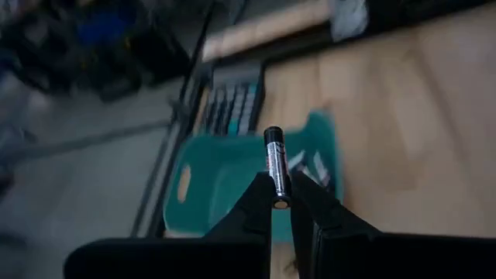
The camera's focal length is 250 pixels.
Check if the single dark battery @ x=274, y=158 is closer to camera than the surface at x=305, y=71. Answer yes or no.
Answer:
Yes
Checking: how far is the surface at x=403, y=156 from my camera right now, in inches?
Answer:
11.5 inches
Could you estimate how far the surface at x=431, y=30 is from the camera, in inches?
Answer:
14.6 inches
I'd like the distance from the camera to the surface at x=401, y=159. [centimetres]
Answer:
29.2 centimetres
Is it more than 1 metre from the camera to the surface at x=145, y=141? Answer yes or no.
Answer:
Yes
